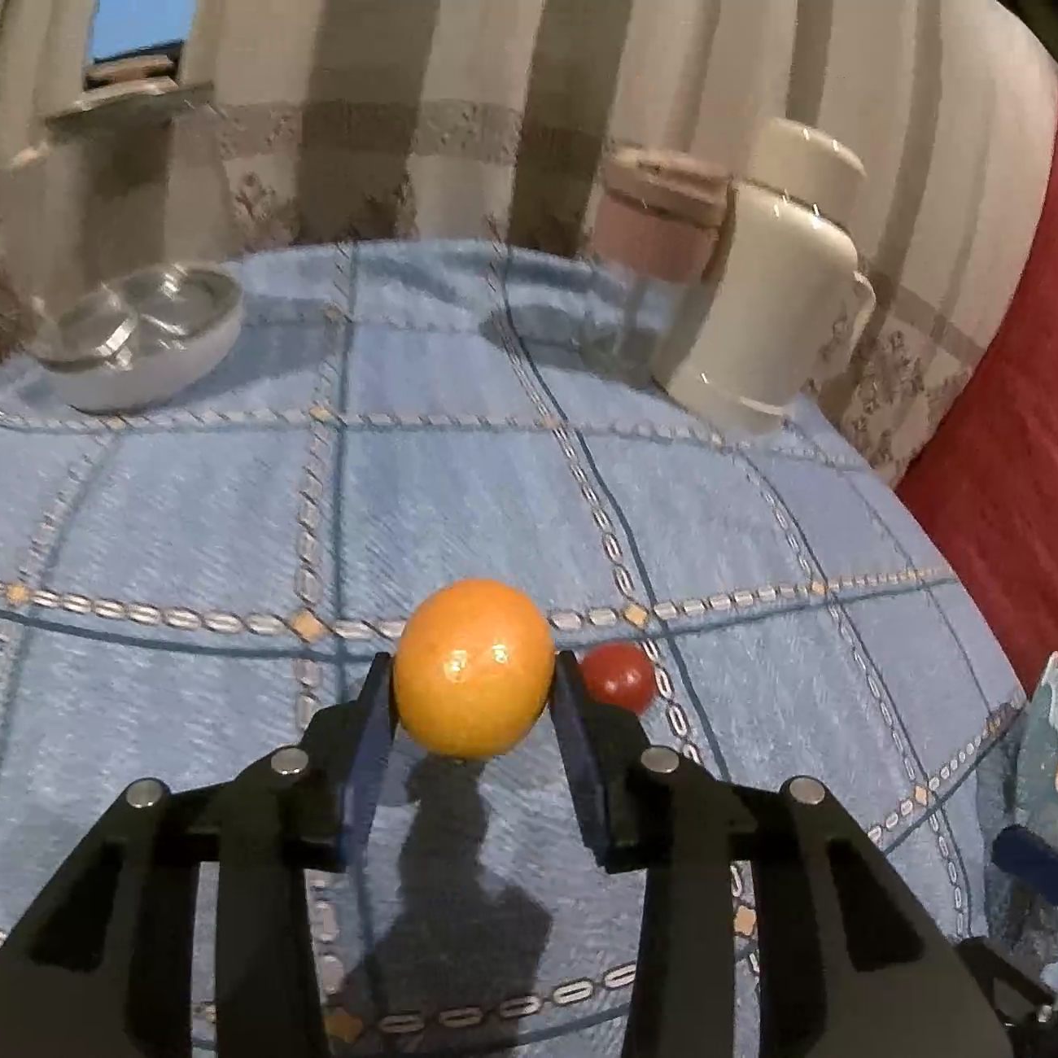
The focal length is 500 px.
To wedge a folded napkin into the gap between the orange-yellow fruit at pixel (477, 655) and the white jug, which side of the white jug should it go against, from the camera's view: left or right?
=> left
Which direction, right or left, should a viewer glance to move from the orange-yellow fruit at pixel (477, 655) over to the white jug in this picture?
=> right
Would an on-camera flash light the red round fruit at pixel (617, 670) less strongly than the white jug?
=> no
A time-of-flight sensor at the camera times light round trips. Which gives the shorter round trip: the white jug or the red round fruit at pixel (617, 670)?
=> the red round fruit
